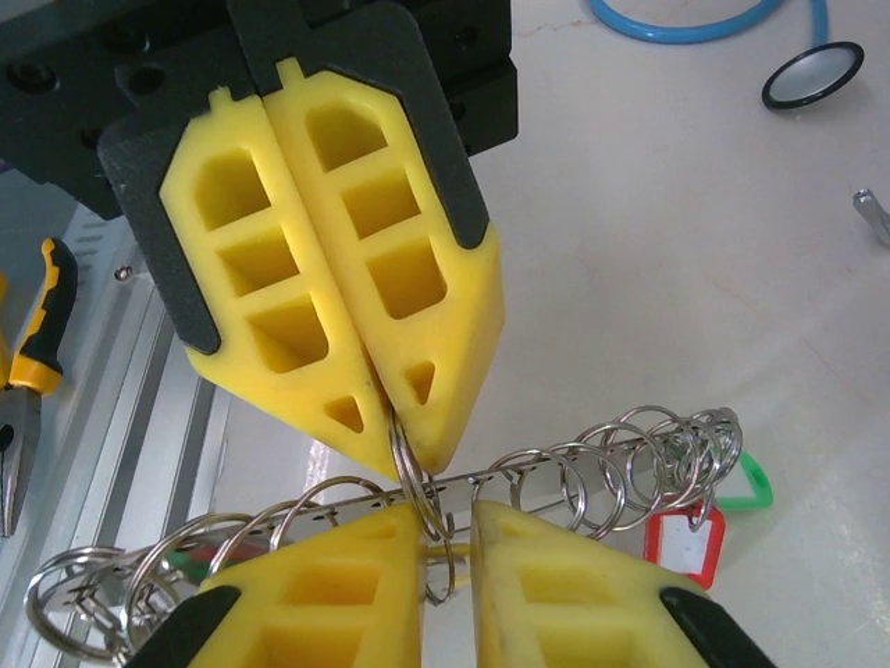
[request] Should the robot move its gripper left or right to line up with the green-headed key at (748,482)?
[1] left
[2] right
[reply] [2]
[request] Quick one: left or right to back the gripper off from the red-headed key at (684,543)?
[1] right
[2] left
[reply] [2]
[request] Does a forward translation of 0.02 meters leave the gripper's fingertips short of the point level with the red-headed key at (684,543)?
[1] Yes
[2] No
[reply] [1]
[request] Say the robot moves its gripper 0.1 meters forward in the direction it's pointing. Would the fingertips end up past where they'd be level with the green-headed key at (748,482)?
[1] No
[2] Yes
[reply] [2]
